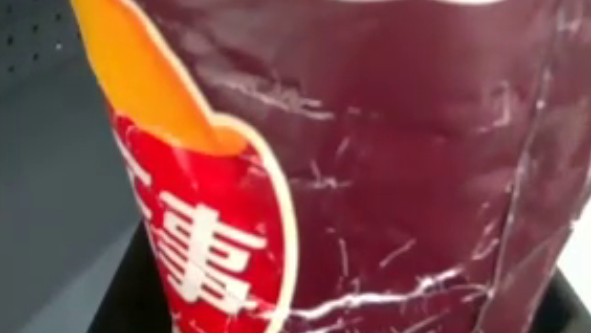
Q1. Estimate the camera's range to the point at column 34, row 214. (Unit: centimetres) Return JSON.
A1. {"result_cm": 41.0}

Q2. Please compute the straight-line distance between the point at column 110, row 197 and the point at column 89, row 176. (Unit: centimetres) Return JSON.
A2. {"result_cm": 2.4}

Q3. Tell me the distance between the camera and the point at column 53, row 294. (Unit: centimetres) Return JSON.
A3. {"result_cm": 37.0}

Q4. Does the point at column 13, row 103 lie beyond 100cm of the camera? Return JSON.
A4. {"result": false}

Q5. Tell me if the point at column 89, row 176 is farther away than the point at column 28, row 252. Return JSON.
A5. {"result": true}

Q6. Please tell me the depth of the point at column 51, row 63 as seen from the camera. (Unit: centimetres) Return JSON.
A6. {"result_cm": 53.2}

